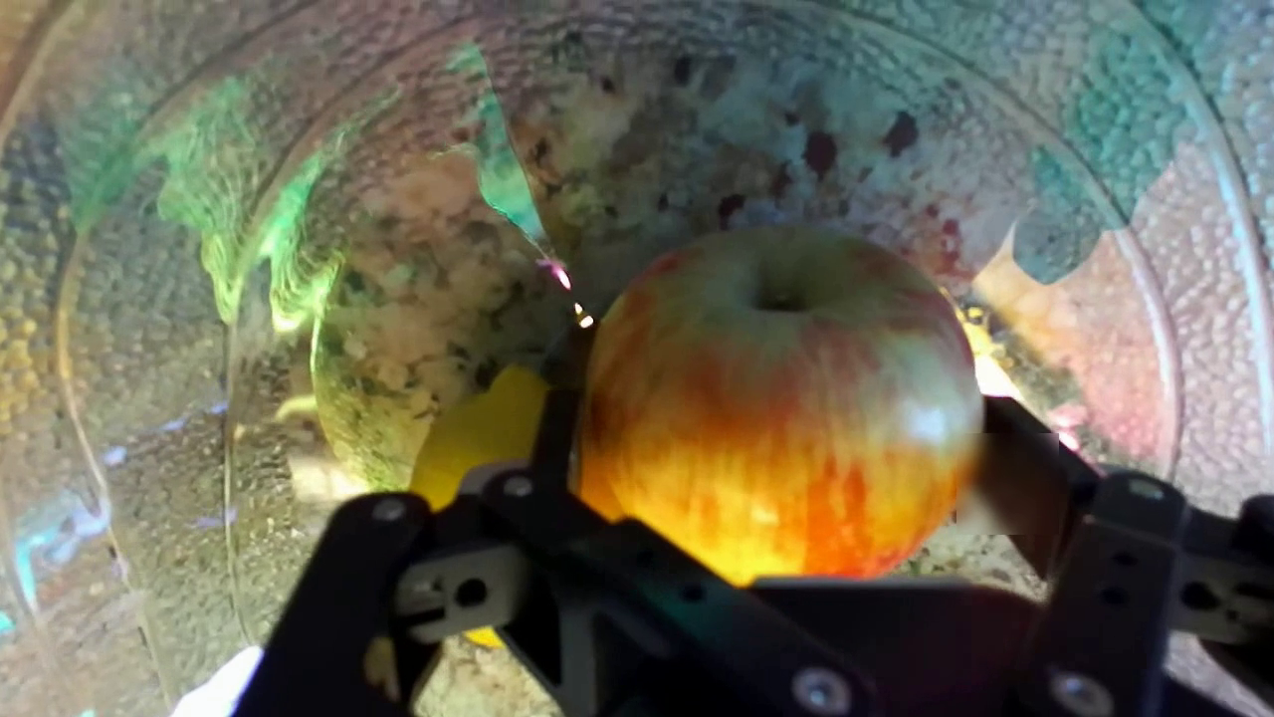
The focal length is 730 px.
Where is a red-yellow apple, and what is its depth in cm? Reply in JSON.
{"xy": [781, 398], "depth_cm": 12.7}
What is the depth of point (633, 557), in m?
0.092
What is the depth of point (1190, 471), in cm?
17.4
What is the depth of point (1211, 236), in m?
0.146
